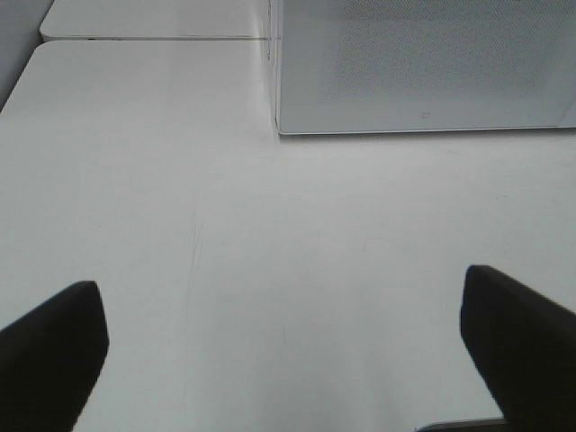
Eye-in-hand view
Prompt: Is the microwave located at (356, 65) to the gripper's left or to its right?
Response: right

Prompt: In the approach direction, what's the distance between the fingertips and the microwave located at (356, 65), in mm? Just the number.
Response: 376

